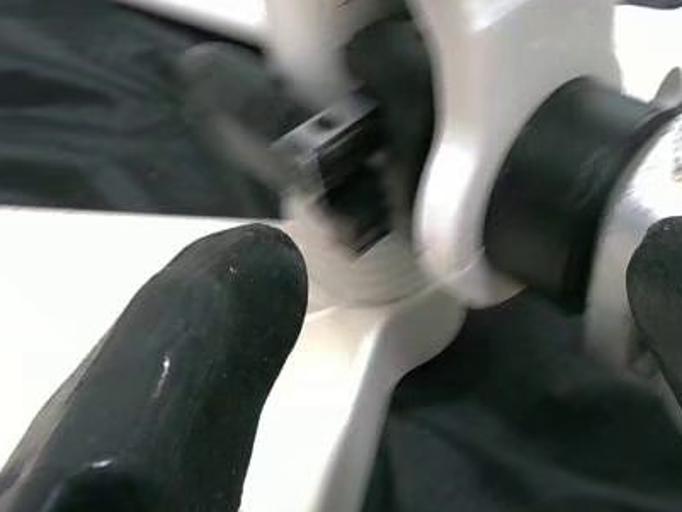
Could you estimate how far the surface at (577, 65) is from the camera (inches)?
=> 5 in
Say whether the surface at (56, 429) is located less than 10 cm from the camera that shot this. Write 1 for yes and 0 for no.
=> 1
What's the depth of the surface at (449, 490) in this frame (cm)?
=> 22 cm
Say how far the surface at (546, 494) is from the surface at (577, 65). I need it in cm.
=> 14 cm
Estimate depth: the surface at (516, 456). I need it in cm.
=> 23 cm
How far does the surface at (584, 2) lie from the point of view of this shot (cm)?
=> 13 cm
